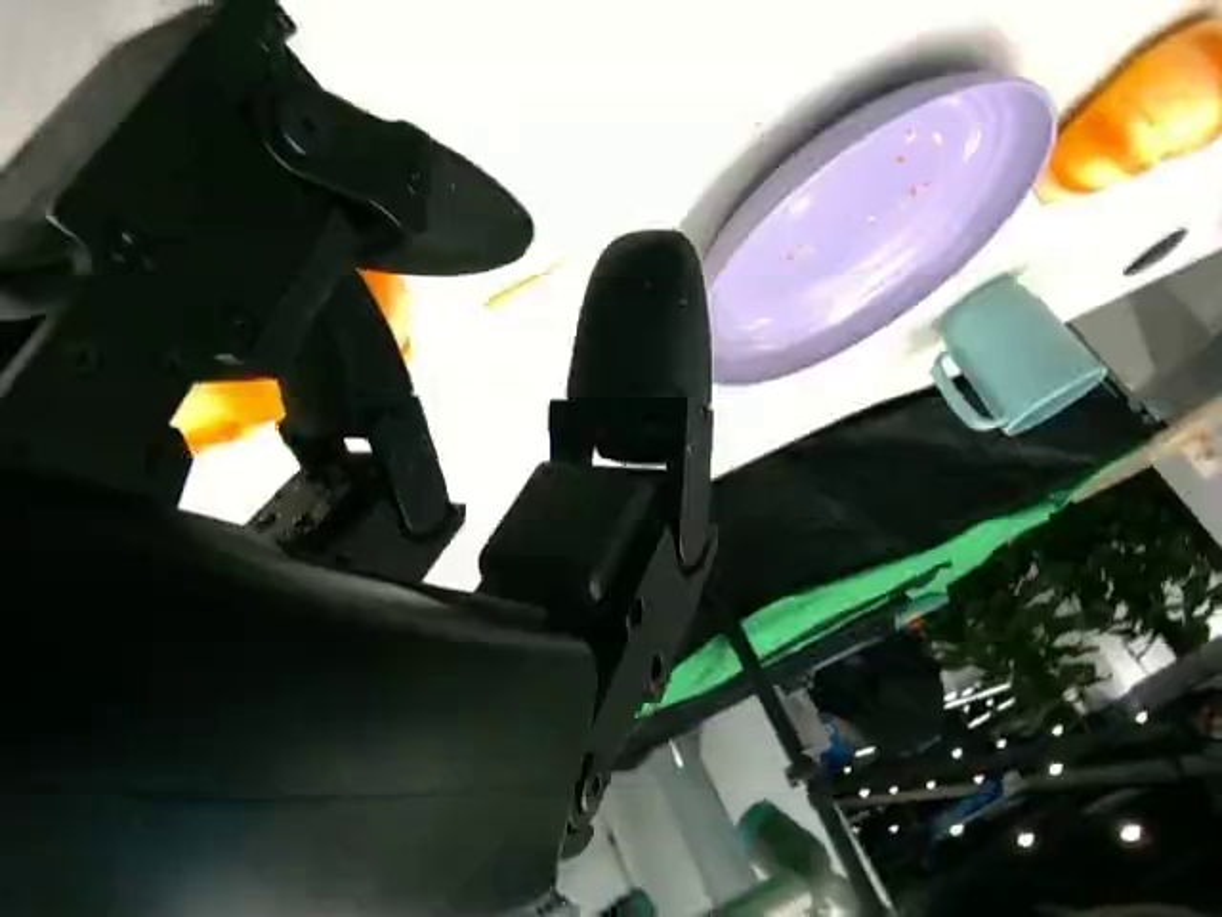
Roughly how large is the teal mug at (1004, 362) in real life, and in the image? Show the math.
Actual span: about 11.7 cm
Edges: (952, 305), (1053, 415)
Apparent span = sqrt((1053 - 952)^2 + (415 - 305)^2) = 149 px
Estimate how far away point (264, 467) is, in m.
0.327
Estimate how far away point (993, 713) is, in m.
4.240
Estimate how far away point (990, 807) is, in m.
4.622
